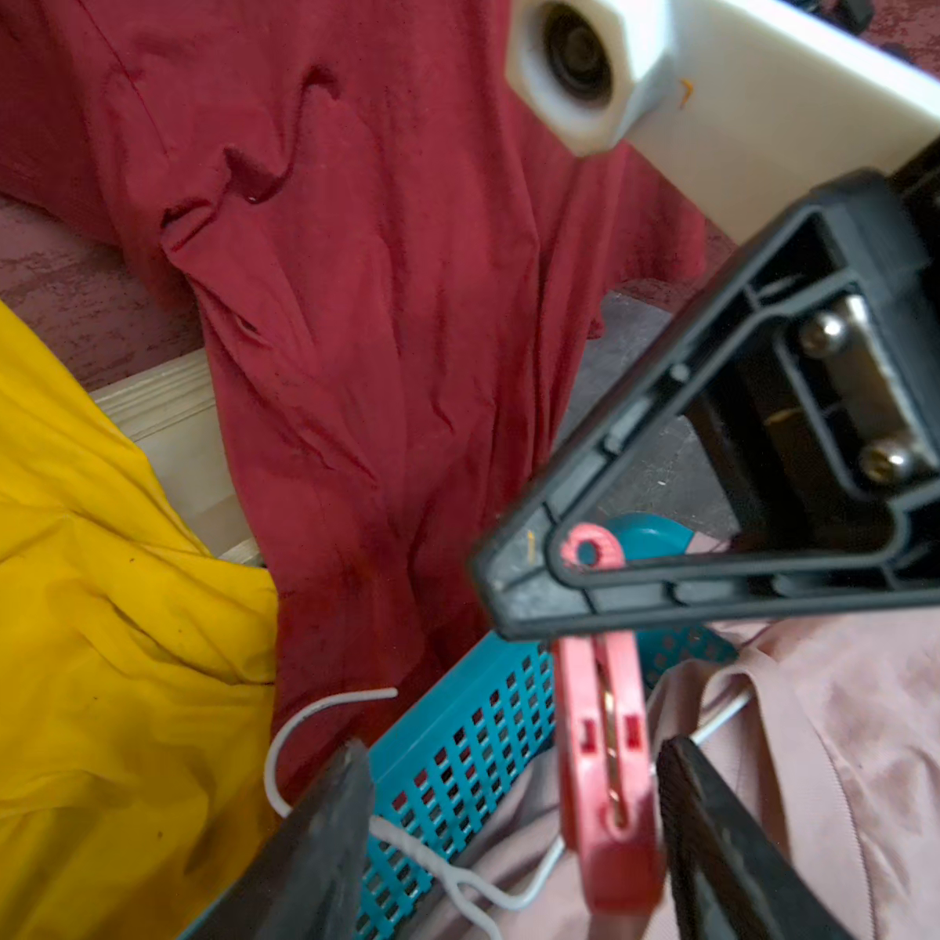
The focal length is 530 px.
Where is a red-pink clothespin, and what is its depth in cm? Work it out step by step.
Pixel: (596, 667)
Edge pixels: (561, 780), (650, 770)
Apparent size = sqrt((650 - 561)^2 + (780 - 770)^2) = 90 px
Real size: about 1.4 cm
Depth = focal length * real size / apparent size = 530 * 1.4 / 90 = 8.2 cm
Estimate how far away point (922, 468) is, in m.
0.072
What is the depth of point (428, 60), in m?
0.333
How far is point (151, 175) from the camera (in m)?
0.303
